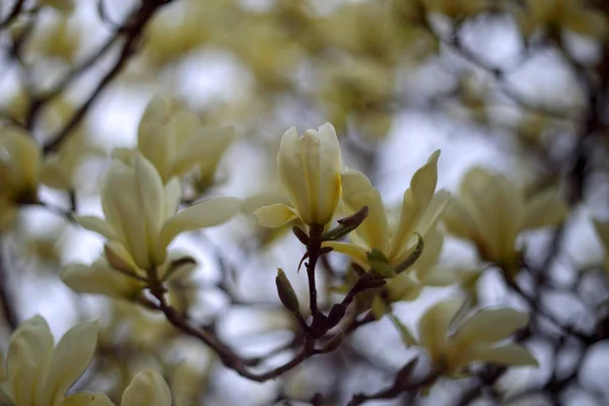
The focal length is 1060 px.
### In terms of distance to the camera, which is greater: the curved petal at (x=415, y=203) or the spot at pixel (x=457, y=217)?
The spot at pixel (x=457, y=217).

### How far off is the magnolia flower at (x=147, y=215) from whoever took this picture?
55.2 centimetres.

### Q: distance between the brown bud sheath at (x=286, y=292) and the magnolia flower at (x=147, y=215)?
8.7 centimetres.

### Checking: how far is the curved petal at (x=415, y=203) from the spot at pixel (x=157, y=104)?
16.2 centimetres.

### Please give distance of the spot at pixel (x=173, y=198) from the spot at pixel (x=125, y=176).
3.6 centimetres.

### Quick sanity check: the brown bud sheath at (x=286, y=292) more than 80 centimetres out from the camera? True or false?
False.

